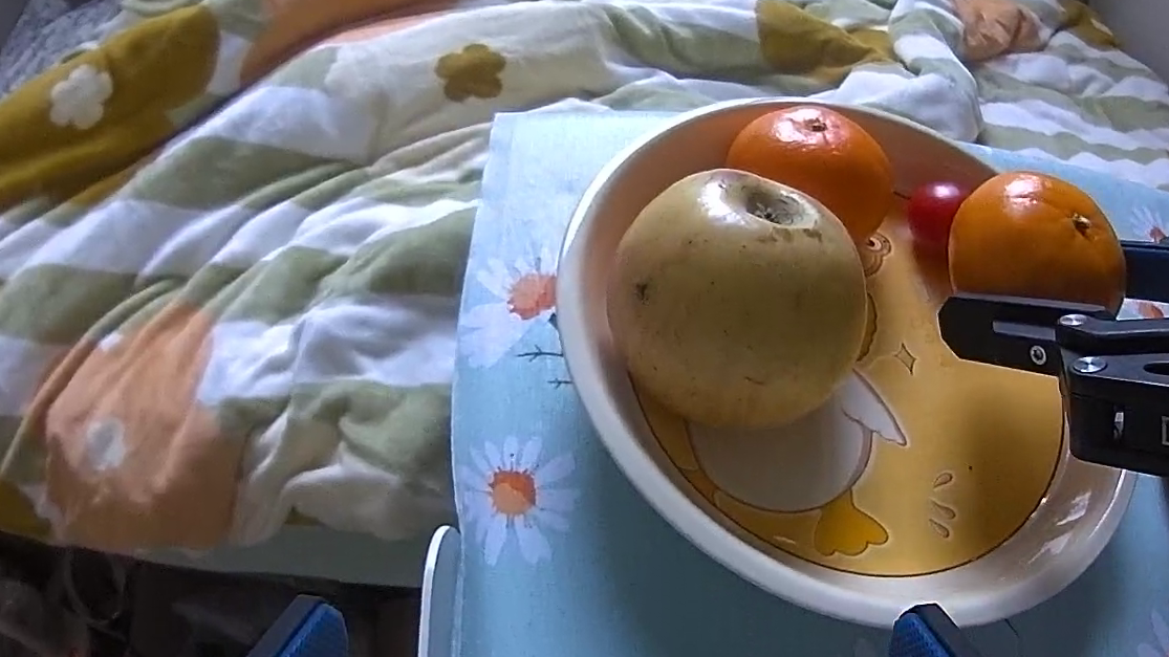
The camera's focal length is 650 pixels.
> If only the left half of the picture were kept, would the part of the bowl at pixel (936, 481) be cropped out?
yes
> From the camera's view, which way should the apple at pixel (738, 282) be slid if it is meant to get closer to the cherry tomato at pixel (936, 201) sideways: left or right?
right
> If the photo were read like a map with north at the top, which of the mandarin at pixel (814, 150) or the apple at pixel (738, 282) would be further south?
the apple
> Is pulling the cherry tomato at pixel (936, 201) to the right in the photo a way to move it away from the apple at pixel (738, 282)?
yes
